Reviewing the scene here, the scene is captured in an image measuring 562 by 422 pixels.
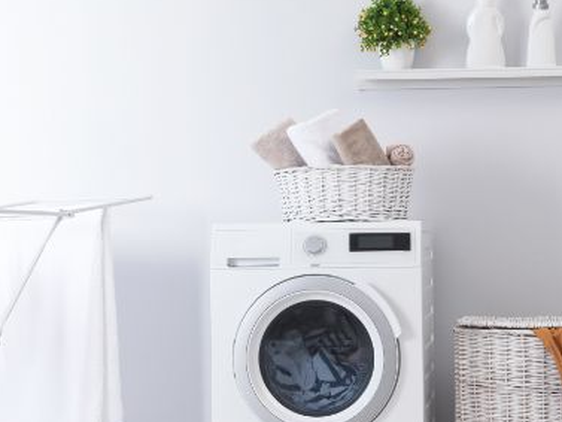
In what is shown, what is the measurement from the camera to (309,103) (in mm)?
3854

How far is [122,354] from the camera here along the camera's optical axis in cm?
393

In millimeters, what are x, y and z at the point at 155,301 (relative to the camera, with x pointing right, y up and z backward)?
(-388, -284, -3918)

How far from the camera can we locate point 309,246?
10.9ft

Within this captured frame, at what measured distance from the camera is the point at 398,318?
10.8ft

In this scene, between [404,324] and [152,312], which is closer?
[404,324]

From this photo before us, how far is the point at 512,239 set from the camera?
375 cm

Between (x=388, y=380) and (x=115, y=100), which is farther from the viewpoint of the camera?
(x=115, y=100)

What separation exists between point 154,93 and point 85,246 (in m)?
0.64

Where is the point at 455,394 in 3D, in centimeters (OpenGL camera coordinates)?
(50, -52, -351)

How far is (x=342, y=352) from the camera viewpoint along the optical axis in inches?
132

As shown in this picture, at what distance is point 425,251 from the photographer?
136 inches

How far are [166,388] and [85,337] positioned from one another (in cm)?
52

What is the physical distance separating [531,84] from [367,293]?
917 mm

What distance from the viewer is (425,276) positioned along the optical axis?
11.3 ft

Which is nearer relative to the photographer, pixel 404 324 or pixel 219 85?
pixel 404 324

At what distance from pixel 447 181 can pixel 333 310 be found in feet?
2.18

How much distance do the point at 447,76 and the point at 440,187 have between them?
0.34m

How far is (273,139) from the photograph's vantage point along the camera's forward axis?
136 inches

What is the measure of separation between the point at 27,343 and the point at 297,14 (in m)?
1.28

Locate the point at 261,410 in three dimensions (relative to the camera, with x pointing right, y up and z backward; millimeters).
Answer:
(-51, -534, -3329)
